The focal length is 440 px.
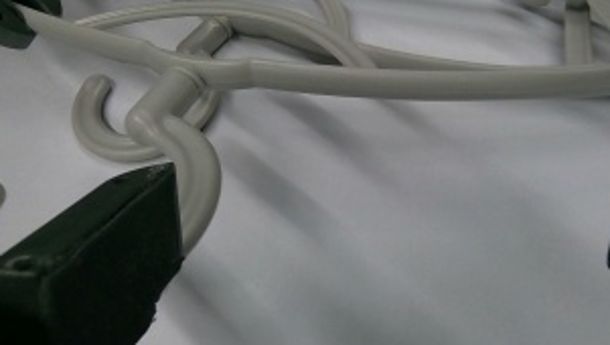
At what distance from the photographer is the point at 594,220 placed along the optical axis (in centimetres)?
14.7

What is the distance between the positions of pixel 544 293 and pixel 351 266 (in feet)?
0.209

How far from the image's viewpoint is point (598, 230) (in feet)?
0.476

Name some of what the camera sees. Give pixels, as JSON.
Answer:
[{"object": "hanger hook", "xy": [191, 153]}]

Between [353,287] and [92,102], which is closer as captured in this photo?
[353,287]

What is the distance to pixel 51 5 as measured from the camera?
0.183m

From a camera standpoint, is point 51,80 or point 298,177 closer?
point 298,177

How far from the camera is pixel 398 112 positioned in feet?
0.598

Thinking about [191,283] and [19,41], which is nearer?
[191,283]

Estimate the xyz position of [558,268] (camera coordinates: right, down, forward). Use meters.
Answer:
(0.085, 0.032, 0.141)

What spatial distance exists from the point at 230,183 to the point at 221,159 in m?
0.012

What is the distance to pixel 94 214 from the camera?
0.229 ft

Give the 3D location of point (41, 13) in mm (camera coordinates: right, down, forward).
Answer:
(-103, -63, 179)

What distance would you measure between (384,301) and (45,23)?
0.163m

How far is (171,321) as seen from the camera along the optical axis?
0.493 ft

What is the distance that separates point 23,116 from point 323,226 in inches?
5.71

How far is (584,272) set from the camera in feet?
0.457

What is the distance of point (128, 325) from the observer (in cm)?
7.1
